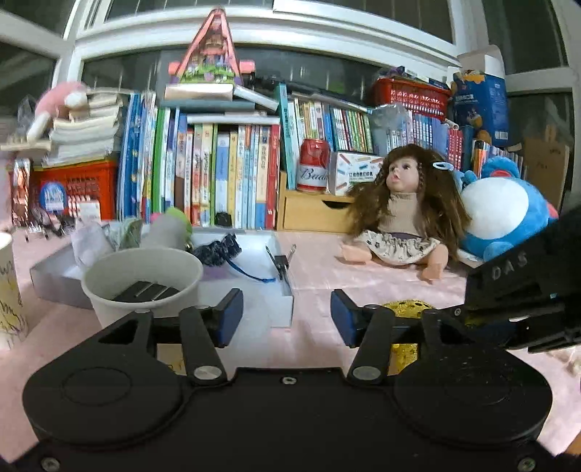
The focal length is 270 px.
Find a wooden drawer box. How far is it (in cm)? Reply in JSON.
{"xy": [301, 212], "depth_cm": 57.4}
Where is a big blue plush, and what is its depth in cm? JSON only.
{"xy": [507, 210], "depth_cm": 31.3}
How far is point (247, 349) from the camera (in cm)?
20.8
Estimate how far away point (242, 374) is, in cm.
6.1
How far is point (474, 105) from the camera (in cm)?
56.3
